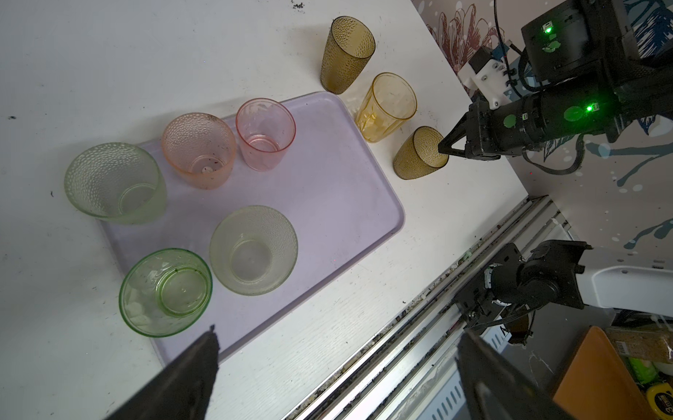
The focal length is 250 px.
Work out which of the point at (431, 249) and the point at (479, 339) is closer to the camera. The point at (479, 339) sits closer.
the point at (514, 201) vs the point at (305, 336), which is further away Probably the point at (514, 201).
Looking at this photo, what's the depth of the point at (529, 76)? 11.4 inches.
